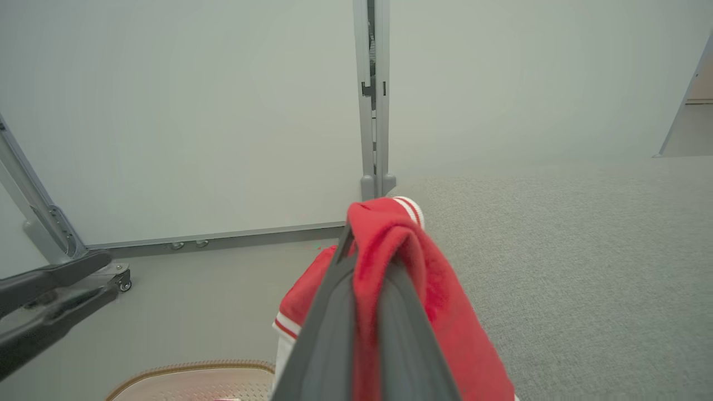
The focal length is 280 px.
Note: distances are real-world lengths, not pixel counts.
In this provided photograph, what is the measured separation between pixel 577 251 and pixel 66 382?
3.299ft

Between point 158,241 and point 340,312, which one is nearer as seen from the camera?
point 340,312

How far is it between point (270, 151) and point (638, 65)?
107.6cm

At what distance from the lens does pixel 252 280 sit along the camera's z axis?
2.625 ft

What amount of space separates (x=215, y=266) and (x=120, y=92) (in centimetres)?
54.9

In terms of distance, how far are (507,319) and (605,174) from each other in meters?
0.39

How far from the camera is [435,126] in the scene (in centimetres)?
77.6

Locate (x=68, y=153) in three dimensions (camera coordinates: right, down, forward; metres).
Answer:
(-0.802, -0.131, 0.728)

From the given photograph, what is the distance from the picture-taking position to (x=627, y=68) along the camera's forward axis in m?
0.73

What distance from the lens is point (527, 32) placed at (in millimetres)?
675

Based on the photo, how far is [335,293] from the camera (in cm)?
7.2

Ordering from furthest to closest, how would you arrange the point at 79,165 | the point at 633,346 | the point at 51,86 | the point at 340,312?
the point at 79,165 → the point at 51,86 → the point at 633,346 → the point at 340,312

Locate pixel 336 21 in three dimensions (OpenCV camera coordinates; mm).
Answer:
(-44, -426, 644)

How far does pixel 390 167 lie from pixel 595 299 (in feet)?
2.03

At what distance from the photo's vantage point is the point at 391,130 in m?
0.77

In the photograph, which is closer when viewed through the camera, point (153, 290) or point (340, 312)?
point (340, 312)

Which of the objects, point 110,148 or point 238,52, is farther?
point 110,148

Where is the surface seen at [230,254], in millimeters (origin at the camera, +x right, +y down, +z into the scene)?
(-418, 183, 913)

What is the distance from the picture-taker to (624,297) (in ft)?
0.83

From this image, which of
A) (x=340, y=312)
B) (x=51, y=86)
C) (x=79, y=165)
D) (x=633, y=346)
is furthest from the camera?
(x=79, y=165)

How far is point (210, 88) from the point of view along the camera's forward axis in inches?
27.04

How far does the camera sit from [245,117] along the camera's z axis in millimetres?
728

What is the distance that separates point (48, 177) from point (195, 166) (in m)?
0.44
